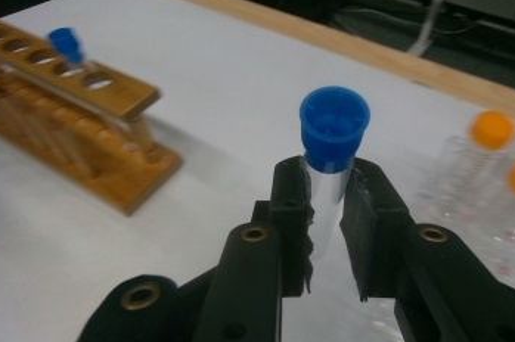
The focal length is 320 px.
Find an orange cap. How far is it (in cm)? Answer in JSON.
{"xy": [492, 128], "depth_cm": 16.8}
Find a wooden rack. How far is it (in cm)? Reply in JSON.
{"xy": [64, 109], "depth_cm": 31.6}
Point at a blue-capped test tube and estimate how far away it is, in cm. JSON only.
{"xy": [334, 108], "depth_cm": 8.0}
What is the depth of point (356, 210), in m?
0.088
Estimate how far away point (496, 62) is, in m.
1.582
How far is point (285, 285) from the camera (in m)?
0.081
